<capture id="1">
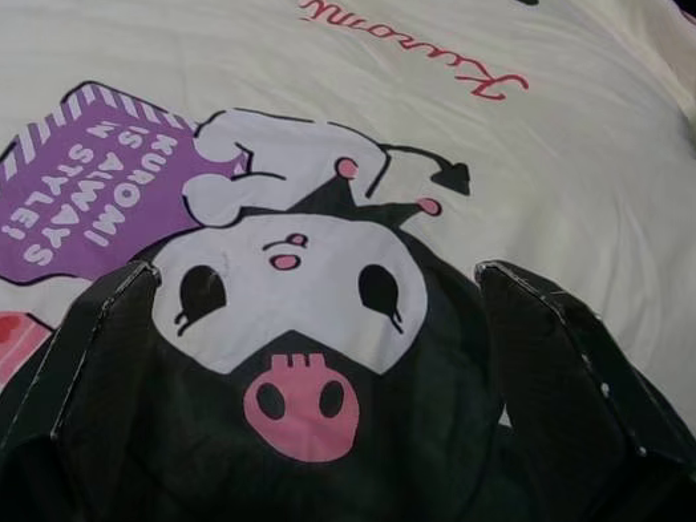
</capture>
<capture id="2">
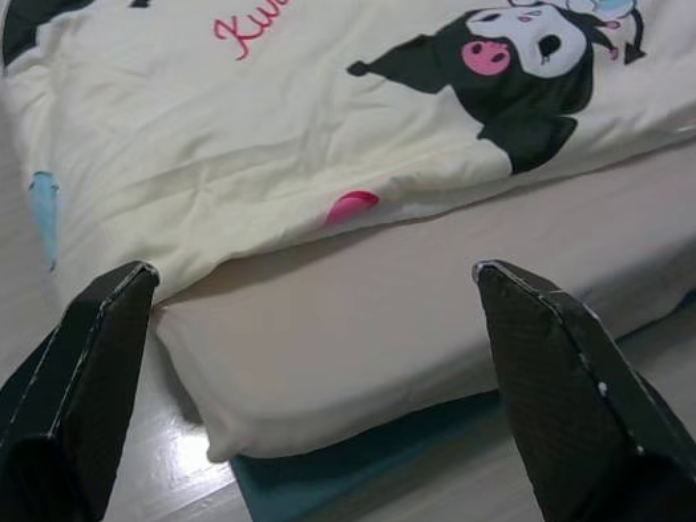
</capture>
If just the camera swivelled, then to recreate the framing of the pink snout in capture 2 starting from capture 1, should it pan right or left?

left

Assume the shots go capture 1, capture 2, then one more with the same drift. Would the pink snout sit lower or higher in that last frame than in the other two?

higher

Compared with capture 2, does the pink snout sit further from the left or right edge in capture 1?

right

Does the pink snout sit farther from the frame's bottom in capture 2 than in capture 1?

yes

